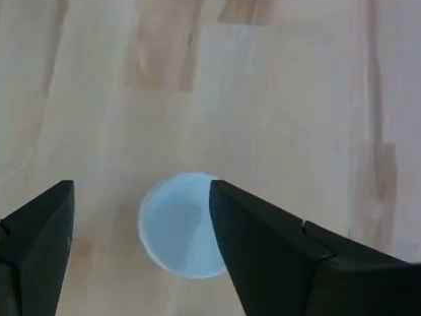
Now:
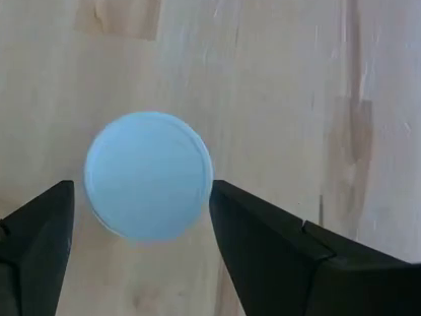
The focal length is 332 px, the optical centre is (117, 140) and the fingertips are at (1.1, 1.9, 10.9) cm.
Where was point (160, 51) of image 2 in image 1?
[198, 100]
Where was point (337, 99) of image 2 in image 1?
[361, 143]
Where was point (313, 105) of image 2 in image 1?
[339, 148]
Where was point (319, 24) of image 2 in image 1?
[341, 74]
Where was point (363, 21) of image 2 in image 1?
[383, 71]
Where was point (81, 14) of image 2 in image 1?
[128, 70]
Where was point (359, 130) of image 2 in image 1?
[383, 171]
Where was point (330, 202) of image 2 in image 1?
[358, 236]
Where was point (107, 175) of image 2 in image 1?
[158, 219]
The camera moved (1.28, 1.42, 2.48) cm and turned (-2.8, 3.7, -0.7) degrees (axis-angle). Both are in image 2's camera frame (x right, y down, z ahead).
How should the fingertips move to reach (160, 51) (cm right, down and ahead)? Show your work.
In image 1: (198, 100)
Lens distortion: small
Without the rotation = (198, 100) rotated by (2.8, -3.7, 0.7) degrees = (177, 85)
Disparity in y = 85 - 51 = 34 px
Pixels from centre = 85 - 140 = -55 px
Depth = (focal length * move down - pixels from centre * move ahead) / disparity = (332 * 1.42 - (-55) * 2.48) / 34 = (471.44 - (-136.4)) / 34 = 607.84 / 34 = 17.9 cm
Right of the camera = (x - centre x) * depth / focal length = (160 - 117) * 17.9 / 332 = 2.3 cm
Down from the camera = (y - centre y) * depth / focal length = (51 - 140) * 17.9 / 332 = -4.8 cm
Offset = (right, down, depth) - fingertips = (2.3, -4.8, 17.9) - (1.1, 1.9, 10.9) = (1.2, -6.7, 7.0) cm
Between the fingers? no
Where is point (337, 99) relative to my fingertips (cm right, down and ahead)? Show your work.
In image 1: (361, 143)
Lens distortion: small
Without the rotation = (361, 143) rotated by (2.8, -3.7, 0.7) degrees = (330, 130)
Disparity in y = 130 - 99 = 31 px
Pixels from centre = 130 - 140 = -10 px
Depth = (focal length * move down - pixels from centre * move ahead) / disparity = (332 * 1.42 - (-10) * 2.48) / 31 = (471.44 - (-24.8)) / 31 = 496.24 / 31 = 16.0 cm
Right of the camera = (x - centre x) * depth / focal length = (337 - 117) * 16.0 / 332 = 10.6 cm
Down from the camera = (y - centre y) * depth / focal length = (99 - 140) * 16.0 / 332 = -2.0 cm
Offset = (right, down, depth) - fingertips = (10.6, -2.0, 16.0) - (1.1, 1.9, 10.9) = (9.5, -3.9, 5.1) cm
Between the fingers? no
